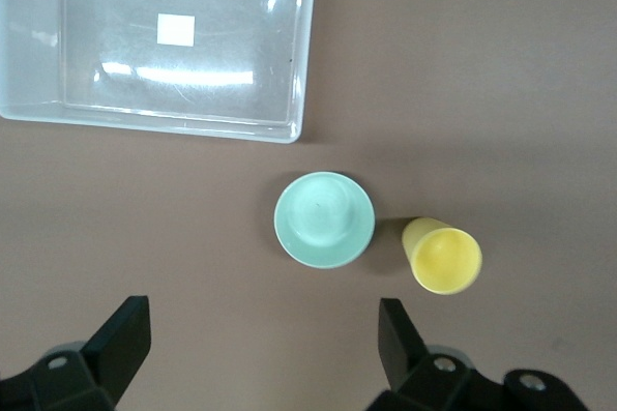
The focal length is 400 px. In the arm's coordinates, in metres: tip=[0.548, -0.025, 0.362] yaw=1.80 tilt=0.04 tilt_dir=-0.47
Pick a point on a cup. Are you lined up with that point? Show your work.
Cup: at (443, 254)
Going straight down, the gripper lands at: (288, 189)
Error right in the picture ~ 0.189 m
Error up in the picture ~ -0.080 m
Picture right, in the arm's axes = (cos(yaw), sin(yaw)) = (cos(1.80), sin(1.80)) = (-0.227, 0.974)
Picture up, in the arm's axes = (-sin(yaw), cos(yaw)) = (-0.974, -0.227)
Move = error right * picture right + error up * picture up = 0.189 * (-0.227, 0.974) + (-0.080) * (-0.974, -0.227) = (0.035, 0.202) m
Goal = tip + move = (0.548, -0.025) + (0.035, 0.202) = (0.583, 0.177) m
Length of the move = sqrt(0.035**2 + 0.202**2) = 0.205 m
Lined up (within 0.02 m)? 0.205 >= 0.02, so no
